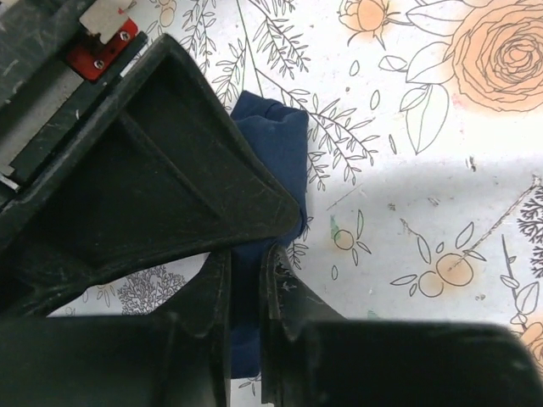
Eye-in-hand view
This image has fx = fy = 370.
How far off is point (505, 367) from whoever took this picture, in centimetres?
3.1 cm
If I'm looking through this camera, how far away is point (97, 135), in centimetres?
8.1 cm
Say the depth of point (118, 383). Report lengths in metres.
0.029 m
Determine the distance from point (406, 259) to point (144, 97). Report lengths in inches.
4.3 in
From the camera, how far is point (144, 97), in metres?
0.098 m
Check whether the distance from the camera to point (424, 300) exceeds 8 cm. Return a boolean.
True
